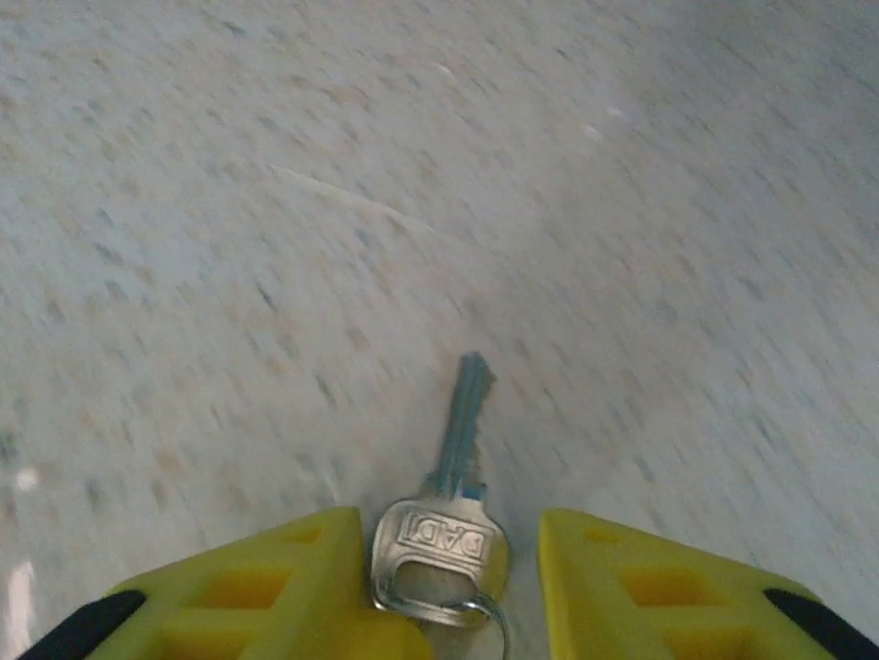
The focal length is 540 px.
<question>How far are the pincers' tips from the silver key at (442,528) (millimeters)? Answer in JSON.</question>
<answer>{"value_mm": 9}</answer>
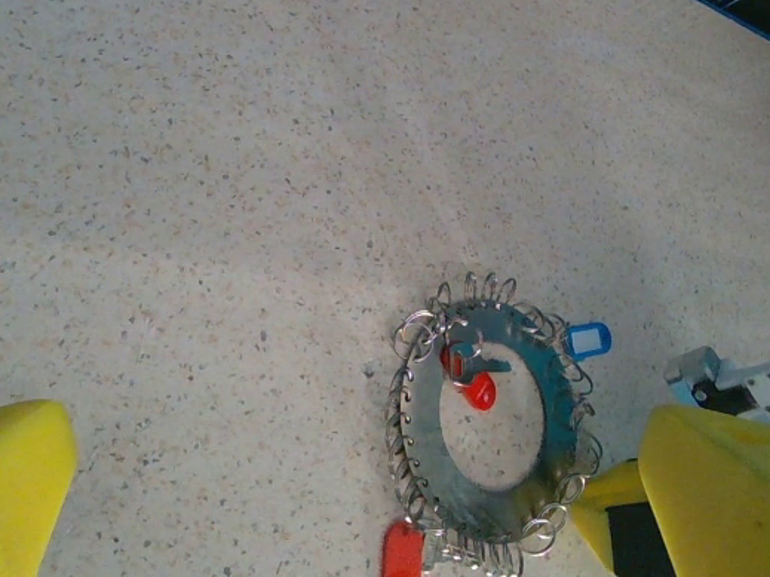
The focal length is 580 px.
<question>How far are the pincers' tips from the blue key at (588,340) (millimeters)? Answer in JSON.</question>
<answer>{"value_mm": 356}</answer>
